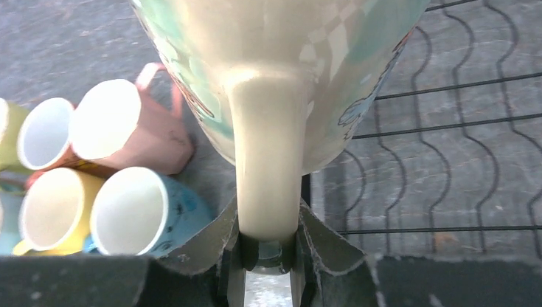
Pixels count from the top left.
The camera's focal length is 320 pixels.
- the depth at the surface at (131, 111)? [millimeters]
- 320 mm
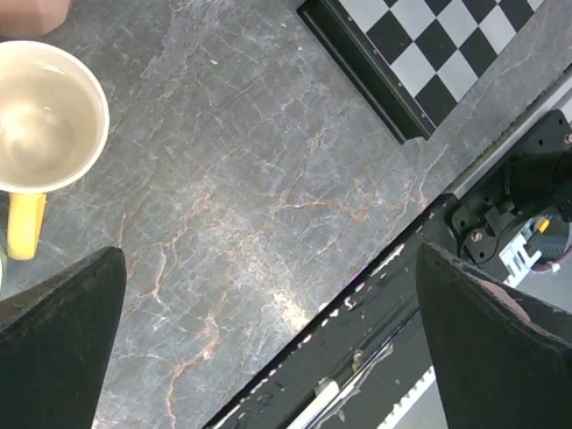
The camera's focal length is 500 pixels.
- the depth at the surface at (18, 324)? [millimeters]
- 88 mm
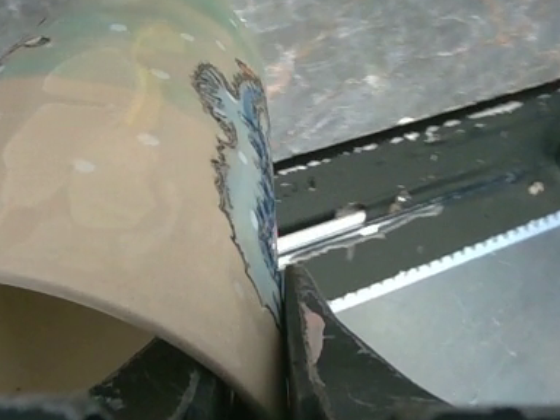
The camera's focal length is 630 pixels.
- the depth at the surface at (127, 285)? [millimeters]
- 84 mm
